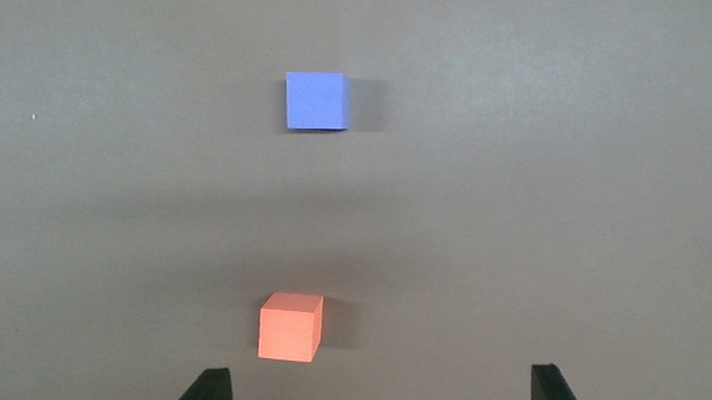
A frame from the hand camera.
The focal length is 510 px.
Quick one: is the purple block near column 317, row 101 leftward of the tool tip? Yes
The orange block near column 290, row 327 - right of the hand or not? No
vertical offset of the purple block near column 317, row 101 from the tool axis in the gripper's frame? Up: 0.110 m
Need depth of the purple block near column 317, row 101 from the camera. ~0.538 m
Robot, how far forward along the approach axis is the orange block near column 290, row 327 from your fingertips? ~0.398 m
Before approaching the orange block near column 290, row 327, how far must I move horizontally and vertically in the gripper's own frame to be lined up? Left: 0.127 m; down: 0.142 m
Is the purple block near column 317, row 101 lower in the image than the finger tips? No
